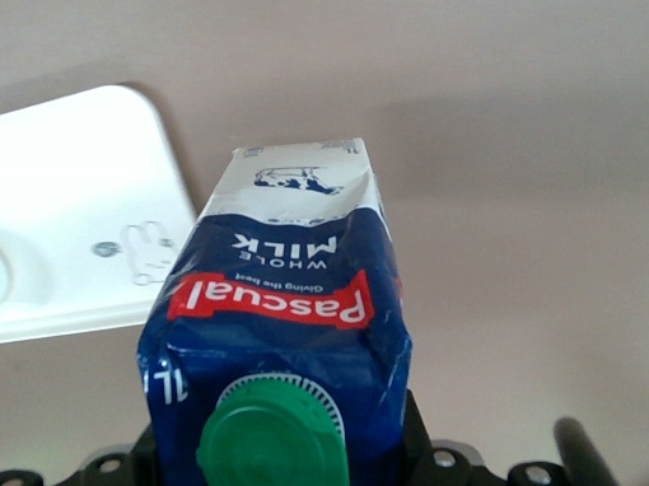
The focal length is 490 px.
camera-to-green cap near x=275, y=451 distance - 0.109 meters
sensor-to-cream tray near x=65, y=177 distance - 0.434 meters
measured depth of the spot at x=475, y=479 - 0.111 meters
distance the cream tray near x=65, y=177 to the green cap near x=275, y=451 - 0.406 meters
less depth (the spot at x=38, y=349 vs the spot at x=308, y=293) - the spot at x=308, y=293
the spot at x=406, y=82 depth value - 0.363 meters
the spot at x=475, y=479 distance from the spot at x=406, y=82 - 0.306 meters
nearer to lens (the spot at x=302, y=331 / the spot at x=642, y=373) - the spot at x=302, y=331
